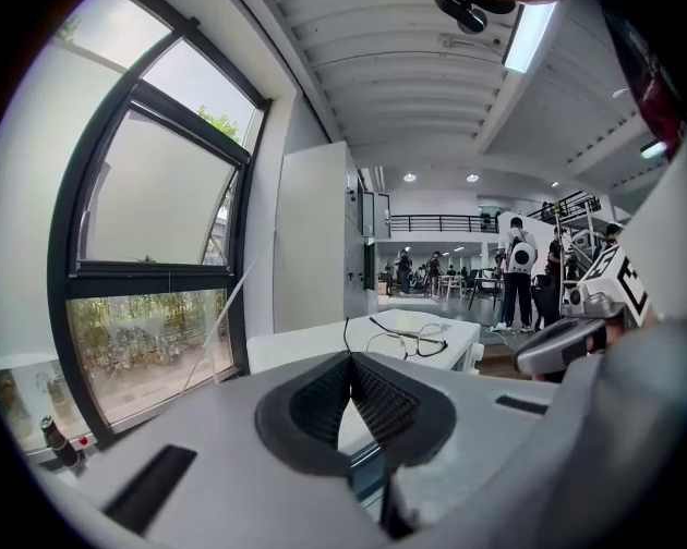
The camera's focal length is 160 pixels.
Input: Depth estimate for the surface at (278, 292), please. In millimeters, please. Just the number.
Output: 875
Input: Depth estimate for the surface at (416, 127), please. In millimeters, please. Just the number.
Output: 1504
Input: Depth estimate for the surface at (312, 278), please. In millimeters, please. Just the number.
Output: 816
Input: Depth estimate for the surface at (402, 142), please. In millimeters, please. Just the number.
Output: 1752
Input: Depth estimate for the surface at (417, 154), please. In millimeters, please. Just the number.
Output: 1725
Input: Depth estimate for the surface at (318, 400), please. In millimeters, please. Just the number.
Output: 67
